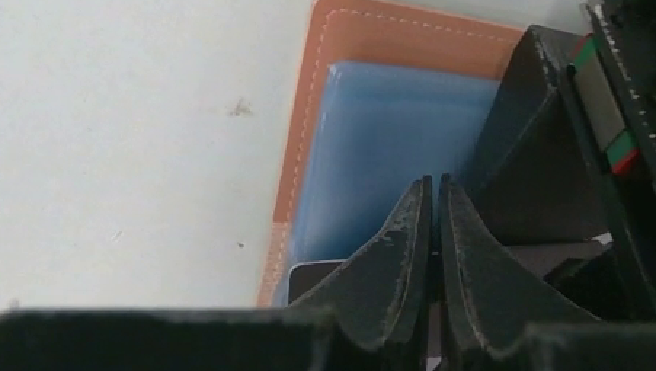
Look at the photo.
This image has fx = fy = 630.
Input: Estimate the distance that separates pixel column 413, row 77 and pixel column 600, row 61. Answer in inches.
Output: 2 inches.
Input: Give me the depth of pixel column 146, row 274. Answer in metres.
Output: 0.16 metres.
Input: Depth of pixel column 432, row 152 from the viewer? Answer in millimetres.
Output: 159 millimetres.
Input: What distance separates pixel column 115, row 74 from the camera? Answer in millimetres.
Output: 140 millimetres.
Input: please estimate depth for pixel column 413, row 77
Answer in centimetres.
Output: 15 centimetres.
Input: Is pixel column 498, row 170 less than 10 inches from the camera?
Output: Yes.
